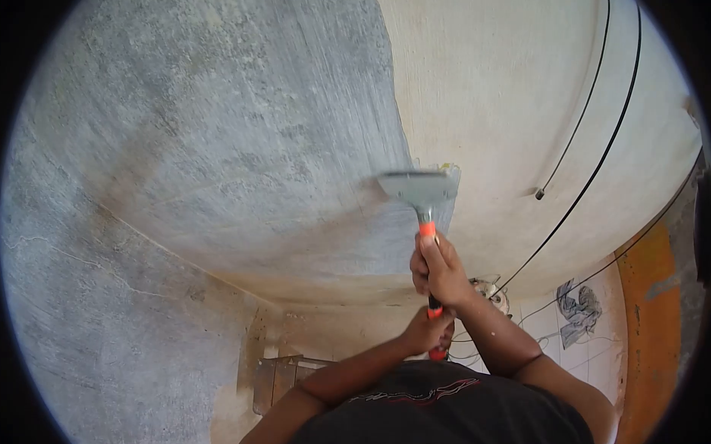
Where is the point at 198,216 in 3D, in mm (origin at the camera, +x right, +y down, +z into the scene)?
(-346, -15, 431)

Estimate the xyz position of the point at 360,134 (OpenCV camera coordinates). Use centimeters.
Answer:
(0.5, -9.8, 24.9)

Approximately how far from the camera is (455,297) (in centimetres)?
27.8

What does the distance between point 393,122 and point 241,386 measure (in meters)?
1.337

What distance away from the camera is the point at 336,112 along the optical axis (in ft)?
0.733

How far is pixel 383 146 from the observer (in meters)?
0.265

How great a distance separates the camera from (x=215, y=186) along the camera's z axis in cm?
33.4

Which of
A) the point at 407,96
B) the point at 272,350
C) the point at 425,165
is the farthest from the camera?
the point at 272,350

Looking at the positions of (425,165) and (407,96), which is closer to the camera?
(407,96)

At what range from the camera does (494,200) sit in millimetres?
336

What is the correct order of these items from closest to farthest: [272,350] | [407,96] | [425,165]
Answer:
[407,96] < [425,165] < [272,350]

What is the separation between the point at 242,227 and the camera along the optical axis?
46.9 centimetres

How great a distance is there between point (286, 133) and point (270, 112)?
0.034 metres

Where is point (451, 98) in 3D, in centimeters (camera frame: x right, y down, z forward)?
(9.6, -12.5, 19.5)

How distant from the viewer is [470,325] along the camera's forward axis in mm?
296

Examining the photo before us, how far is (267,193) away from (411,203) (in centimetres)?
22.2

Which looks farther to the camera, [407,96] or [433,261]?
[433,261]

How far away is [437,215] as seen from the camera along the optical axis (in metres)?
0.396

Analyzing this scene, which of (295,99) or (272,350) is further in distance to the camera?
(272,350)

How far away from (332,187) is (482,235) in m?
0.343

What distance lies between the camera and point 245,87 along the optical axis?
19.0cm

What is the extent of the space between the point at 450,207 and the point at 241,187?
345 mm

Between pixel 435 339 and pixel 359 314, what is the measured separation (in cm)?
110.8
